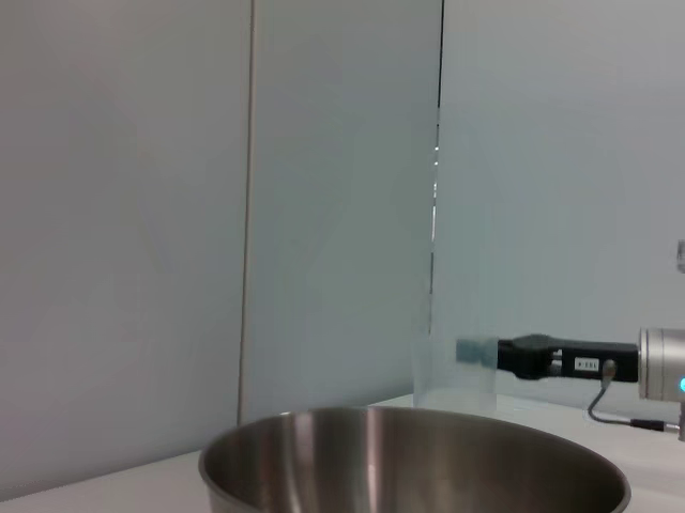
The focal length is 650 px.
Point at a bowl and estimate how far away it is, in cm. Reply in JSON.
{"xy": [332, 460], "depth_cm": 42.1}
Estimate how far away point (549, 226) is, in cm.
87.5
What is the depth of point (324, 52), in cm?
77.1
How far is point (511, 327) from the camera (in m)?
0.904
